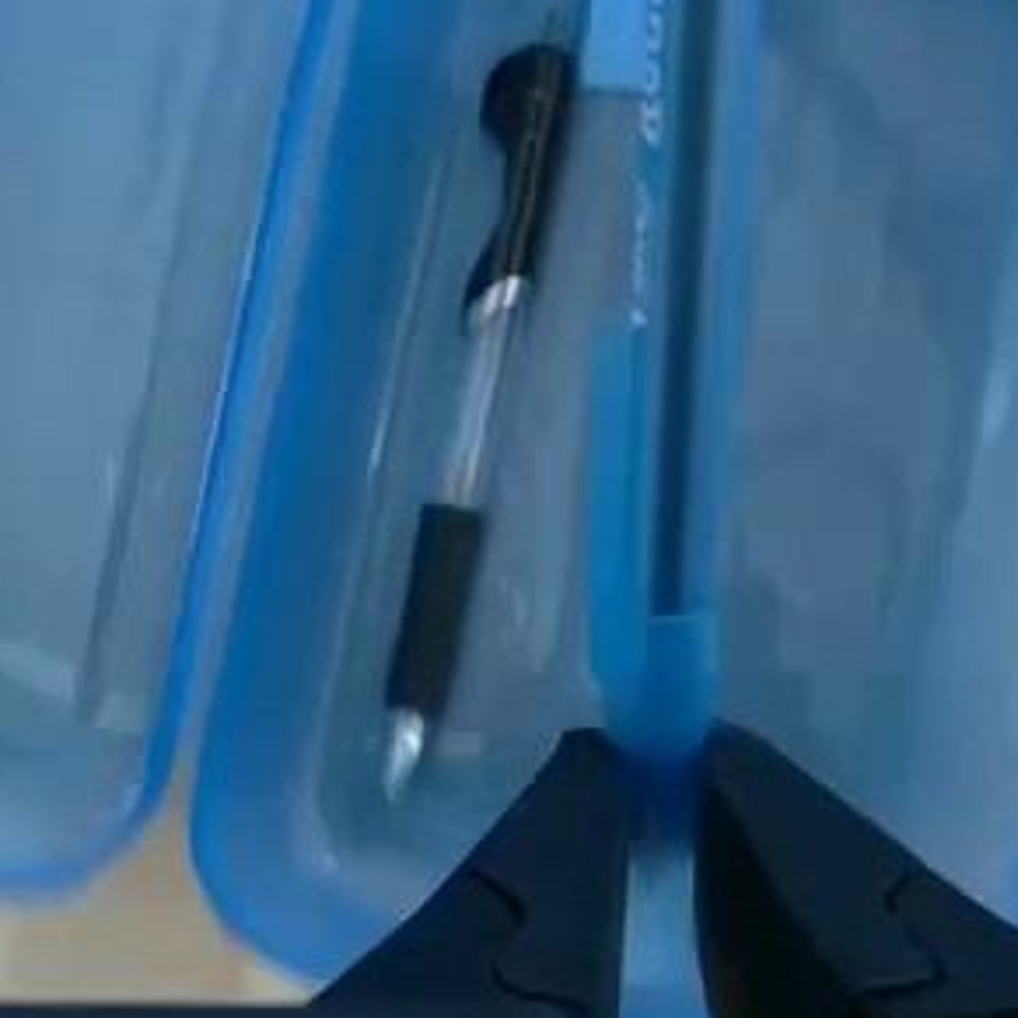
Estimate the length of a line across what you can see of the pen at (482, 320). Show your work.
Real size ≈ 13.8 cm
Edges: (388, 795), (538, 44)
Size in the image = √((538 − 388)² + (795 − 44)²) = 766 px
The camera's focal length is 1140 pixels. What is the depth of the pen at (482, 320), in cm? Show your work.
Depth = focal length × real size ÷ size in the image = 1140 × 13.8 ÷ 766 = 20.5 cm
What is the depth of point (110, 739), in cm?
20.6
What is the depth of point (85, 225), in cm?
20.8
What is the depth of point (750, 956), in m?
0.08
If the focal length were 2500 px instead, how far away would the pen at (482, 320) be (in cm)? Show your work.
Depth = focal length × real size ÷ size in the image = 2500 × 13.8 ÷ 766 = 45.0 cm
